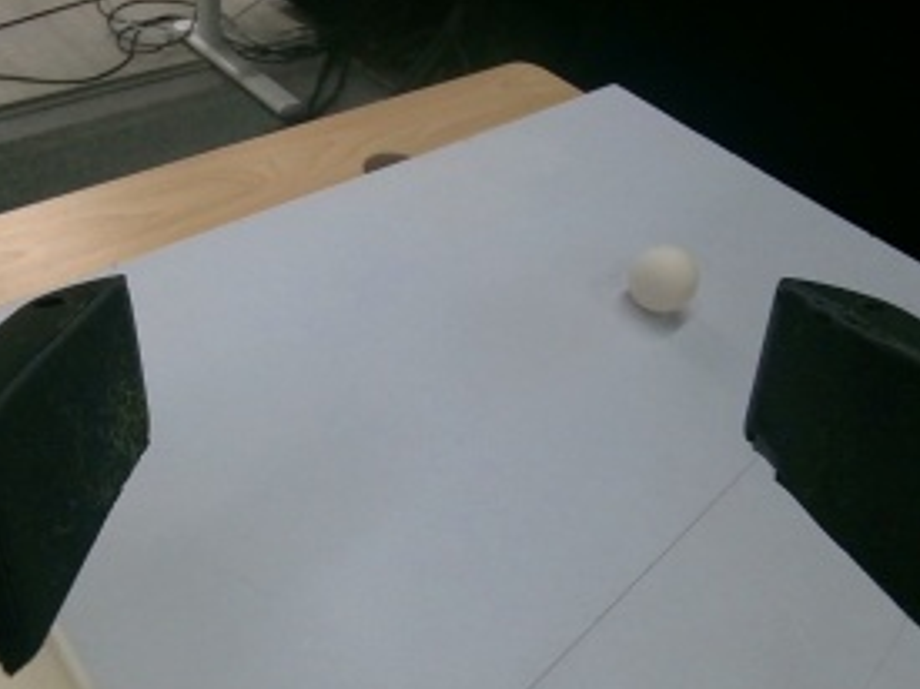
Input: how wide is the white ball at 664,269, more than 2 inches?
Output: No.
